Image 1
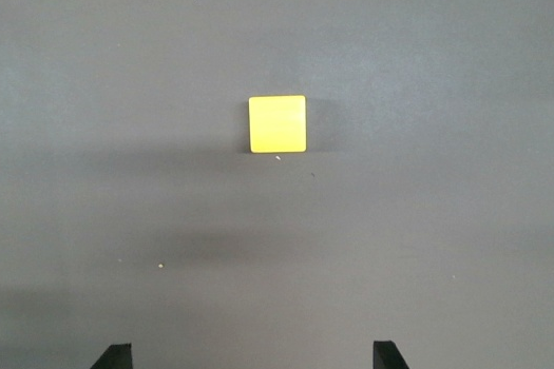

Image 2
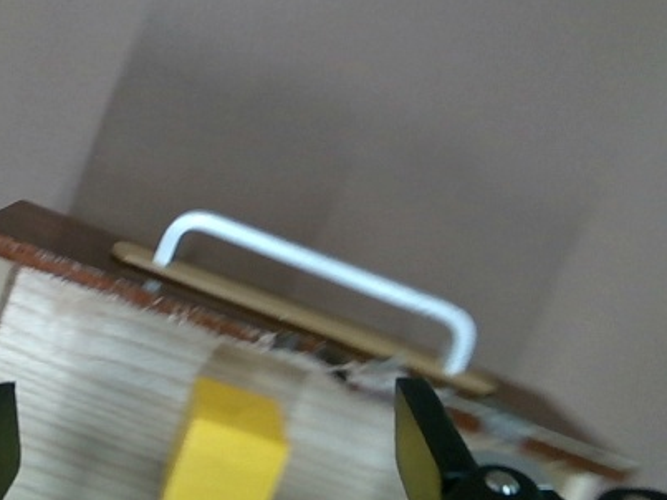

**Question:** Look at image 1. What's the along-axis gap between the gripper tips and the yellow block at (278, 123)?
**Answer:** 0.215m.

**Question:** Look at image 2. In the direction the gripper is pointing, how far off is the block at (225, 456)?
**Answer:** 0.122m.

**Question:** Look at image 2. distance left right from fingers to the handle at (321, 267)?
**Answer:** Right by 0.048m.

